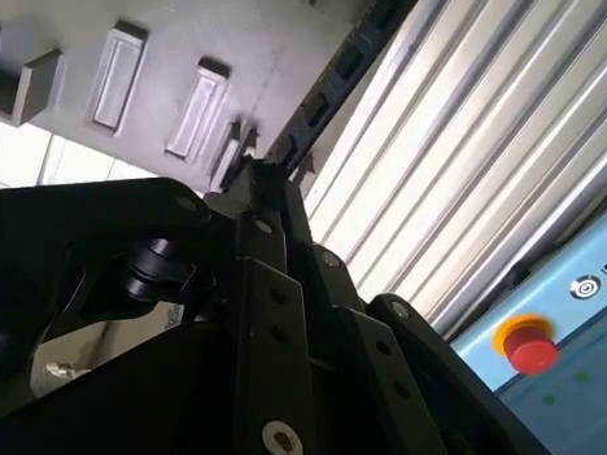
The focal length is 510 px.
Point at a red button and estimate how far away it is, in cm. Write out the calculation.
Location: (532, 351)
Endpoints: (517, 328), (543, 371)
Apparent size = √((543 − 517)² + (371 − 328)²) = 50 px
Actual size ≈ 3.0 cm
Depth = focal length × actual size / apparent size = 510 × 3.0 / 50 = 30.6 cm
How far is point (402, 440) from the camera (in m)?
0.07
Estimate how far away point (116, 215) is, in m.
0.10
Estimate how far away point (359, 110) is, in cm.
29.5
